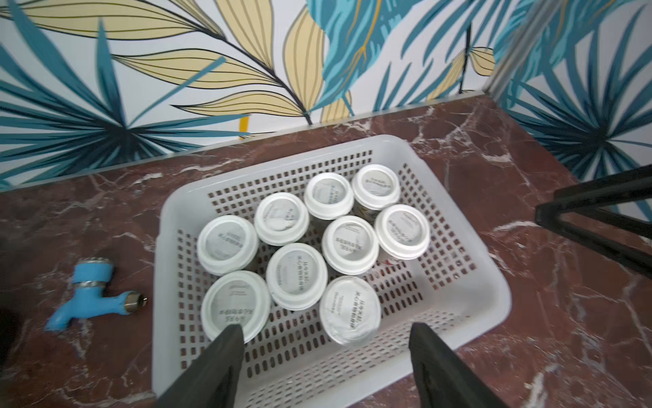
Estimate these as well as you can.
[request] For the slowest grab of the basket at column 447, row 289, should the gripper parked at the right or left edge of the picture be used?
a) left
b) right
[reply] a)
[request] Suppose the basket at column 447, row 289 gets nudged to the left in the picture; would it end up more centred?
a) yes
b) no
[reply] a)
